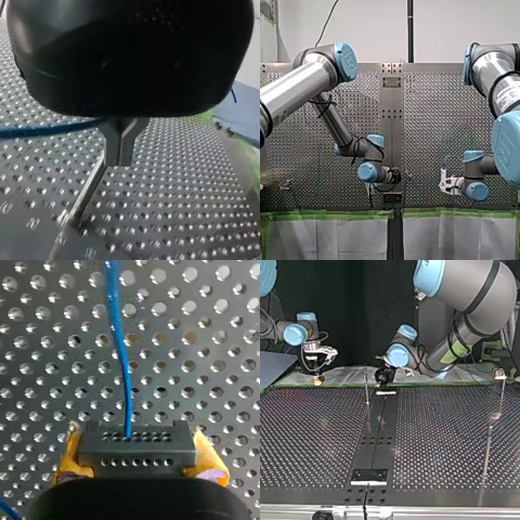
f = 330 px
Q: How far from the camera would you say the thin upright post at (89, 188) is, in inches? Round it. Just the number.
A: 8
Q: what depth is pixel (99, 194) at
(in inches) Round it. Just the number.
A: 10
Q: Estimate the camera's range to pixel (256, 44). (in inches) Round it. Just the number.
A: 53
